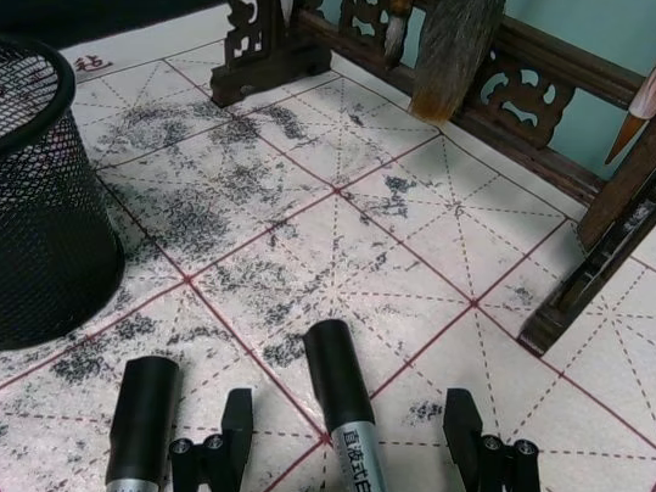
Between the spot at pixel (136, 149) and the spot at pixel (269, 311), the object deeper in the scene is the spot at pixel (136, 149).
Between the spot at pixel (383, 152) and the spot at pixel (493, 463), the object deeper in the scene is the spot at pixel (383, 152).
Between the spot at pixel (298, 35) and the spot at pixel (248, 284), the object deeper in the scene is the spot at pixel (298, 35).
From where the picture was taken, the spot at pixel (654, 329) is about 23.4 centimetres away.
